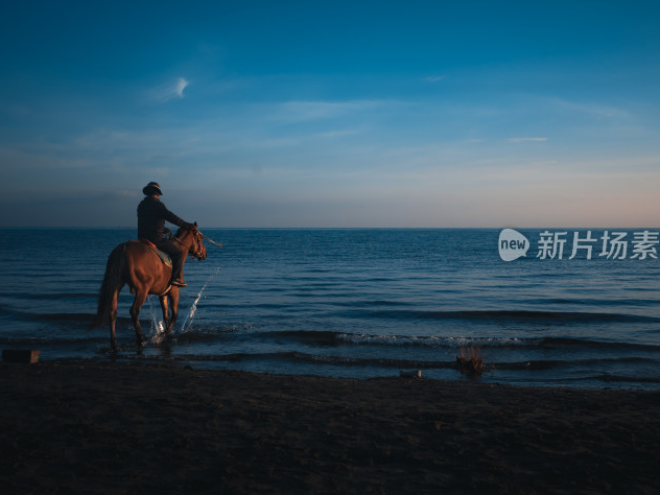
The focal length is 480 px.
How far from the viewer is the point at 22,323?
15770 mm

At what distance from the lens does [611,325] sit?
1660cm

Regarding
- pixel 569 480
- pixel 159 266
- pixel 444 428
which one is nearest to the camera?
pixel 569 480

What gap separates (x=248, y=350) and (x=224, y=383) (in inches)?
178

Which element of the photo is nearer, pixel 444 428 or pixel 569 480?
pixel 569 480

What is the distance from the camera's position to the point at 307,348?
42.7 ft

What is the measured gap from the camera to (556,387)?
8.92 m

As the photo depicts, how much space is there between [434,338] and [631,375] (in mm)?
4839

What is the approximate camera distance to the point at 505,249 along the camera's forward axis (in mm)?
75353

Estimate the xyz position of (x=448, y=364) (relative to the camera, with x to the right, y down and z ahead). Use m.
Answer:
(2.75, 2.74, 11.21)

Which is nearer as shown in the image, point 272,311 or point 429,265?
point 272,311

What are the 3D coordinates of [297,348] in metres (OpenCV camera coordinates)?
(-0.91, 2.76, 12.98)

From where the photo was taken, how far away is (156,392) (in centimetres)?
732

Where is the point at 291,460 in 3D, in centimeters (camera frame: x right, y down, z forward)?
(-39, 216, 483)

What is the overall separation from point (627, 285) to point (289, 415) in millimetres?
26799

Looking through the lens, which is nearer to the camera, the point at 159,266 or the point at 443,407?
the point at 443,407

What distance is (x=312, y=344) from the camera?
44.4 feet

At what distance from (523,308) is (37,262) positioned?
39467 millimetres

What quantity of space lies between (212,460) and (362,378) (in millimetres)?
5548

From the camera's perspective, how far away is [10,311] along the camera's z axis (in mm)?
17598

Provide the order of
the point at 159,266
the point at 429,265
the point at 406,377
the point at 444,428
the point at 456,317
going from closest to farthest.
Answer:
the point at 444,428, the point at 406,377, the point at 159,266, the point at 456,317, the point at 429,265

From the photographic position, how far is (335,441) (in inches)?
212

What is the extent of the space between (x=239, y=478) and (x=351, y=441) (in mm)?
1502
